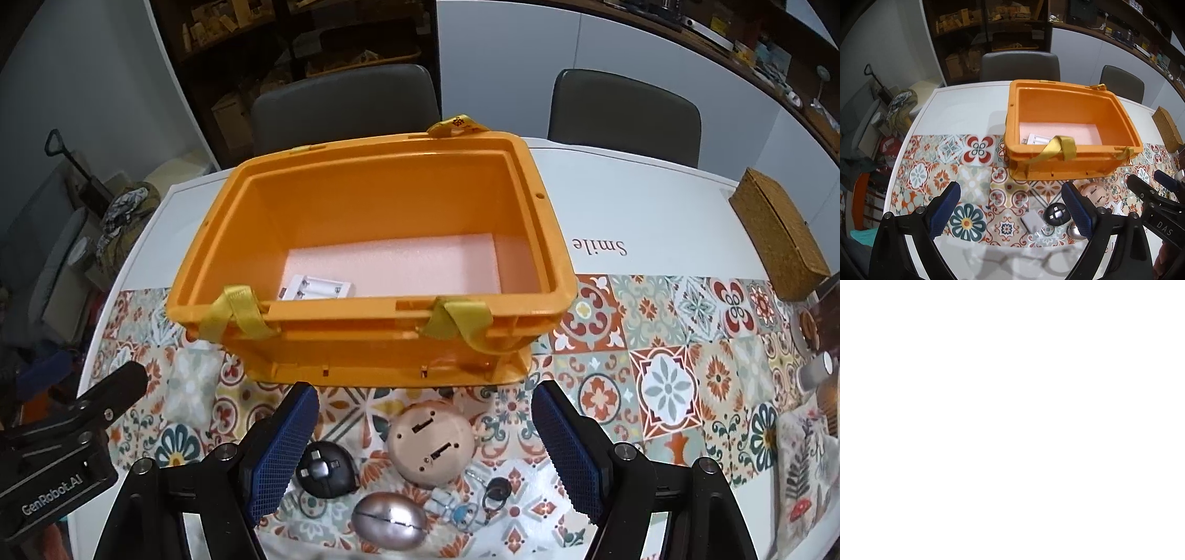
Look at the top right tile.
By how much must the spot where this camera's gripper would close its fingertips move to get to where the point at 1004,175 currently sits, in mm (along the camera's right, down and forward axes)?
(-15, 34, 186)

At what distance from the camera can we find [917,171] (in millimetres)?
327

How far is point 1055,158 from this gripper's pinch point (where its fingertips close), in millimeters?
103

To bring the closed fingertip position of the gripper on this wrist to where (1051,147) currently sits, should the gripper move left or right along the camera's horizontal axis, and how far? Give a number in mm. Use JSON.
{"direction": "right", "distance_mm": 58}

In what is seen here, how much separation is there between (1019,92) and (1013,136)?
14.8 cm

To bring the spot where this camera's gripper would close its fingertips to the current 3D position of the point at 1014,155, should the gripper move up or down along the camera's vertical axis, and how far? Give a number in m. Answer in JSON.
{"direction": "up", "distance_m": 0.021}

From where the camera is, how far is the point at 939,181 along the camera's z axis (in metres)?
0.311

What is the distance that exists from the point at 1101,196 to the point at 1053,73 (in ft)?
1.809

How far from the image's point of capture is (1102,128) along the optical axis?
32.5 cm

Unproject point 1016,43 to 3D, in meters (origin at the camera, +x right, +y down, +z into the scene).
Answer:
(0.049, -0.864, 0.859)

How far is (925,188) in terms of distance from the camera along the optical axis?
0.299 m

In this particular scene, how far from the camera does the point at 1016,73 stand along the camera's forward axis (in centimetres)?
54.6

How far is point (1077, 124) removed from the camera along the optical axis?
1.223ft

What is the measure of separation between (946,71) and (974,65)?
255 mm

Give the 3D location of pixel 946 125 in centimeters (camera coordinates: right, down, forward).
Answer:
(-22.0, -7.3, 41.4)

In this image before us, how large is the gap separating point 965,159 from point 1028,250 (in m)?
0.277

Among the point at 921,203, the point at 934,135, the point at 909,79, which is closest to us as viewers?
the point at 921,203

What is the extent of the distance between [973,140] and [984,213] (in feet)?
0.673

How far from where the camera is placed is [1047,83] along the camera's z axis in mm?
276

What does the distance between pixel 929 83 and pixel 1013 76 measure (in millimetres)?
1075

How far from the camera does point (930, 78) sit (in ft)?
3.848

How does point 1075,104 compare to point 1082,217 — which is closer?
point 1082,217

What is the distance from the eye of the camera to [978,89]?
1.689 feet

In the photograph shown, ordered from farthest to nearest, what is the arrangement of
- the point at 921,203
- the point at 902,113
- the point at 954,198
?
the point at 902,113
the point at 921,203
the point at 954,198

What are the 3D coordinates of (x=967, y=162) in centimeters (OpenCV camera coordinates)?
(-11.7, 4.3, 33.7)

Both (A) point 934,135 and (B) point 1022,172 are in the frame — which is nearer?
(B) point 1022,172
